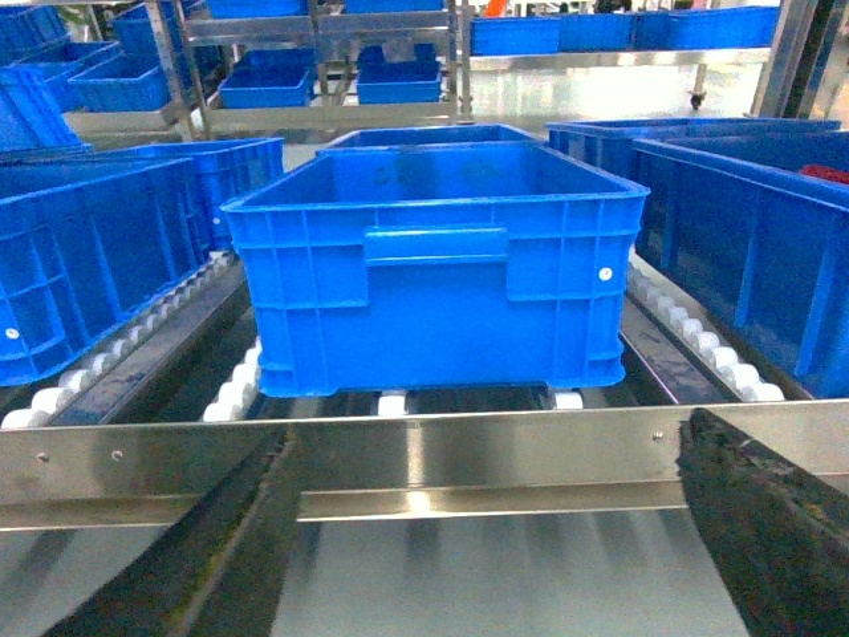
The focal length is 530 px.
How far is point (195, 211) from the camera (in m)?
0.818
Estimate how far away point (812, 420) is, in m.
0.392
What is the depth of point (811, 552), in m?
0.070
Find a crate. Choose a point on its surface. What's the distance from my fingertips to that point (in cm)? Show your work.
Where the fingertips would meet: pixel (478, 449), depth ≈ 10.1 cm
Crate: pixel (458, 264), depth ≈ 40.2 cm
Forward = object depth − fingertip depth = 40.2 − 10.1 = 30.1 cm
Right of the fingertips ≈ 1.1 cm
Down from the fingertips ≈ -7.1 cm
Distance = √(forward² + right² + down²) = √(30.1² + 1.1² + (-7.1)²) = 30.9 cm
